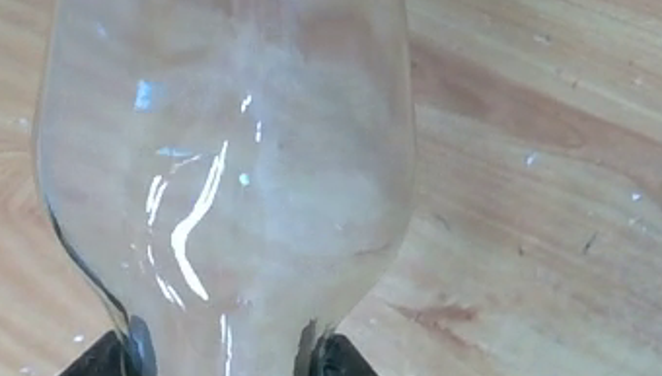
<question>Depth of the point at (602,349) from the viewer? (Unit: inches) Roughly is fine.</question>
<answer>9 inches</answer>
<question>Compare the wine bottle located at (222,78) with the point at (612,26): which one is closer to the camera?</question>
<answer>the wine bottle located at (222,78)</answer>
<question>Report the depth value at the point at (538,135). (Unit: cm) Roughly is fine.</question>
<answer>24 centimeters</answer>
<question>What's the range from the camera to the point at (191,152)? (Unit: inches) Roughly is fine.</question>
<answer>5 inches</answer>
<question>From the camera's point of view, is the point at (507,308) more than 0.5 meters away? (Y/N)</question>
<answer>N</answer>
